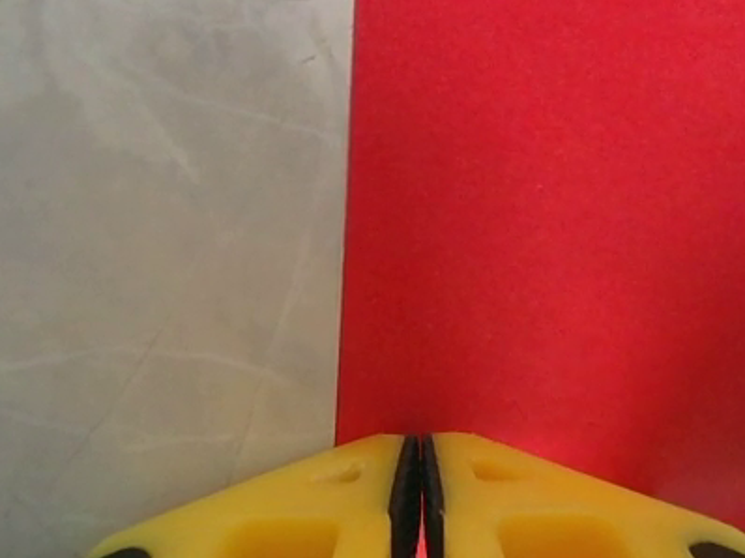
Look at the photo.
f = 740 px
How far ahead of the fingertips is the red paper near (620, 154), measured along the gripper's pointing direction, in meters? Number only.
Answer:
0.015
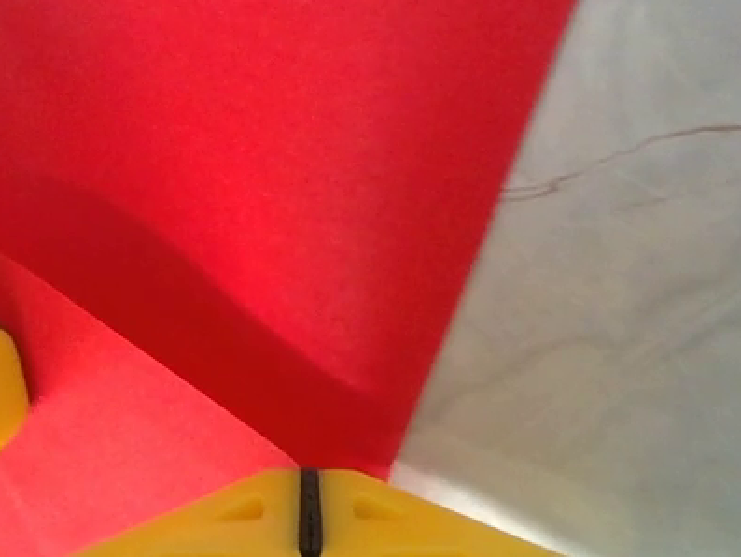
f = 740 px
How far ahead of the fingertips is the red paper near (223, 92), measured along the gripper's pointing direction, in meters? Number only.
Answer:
0.030
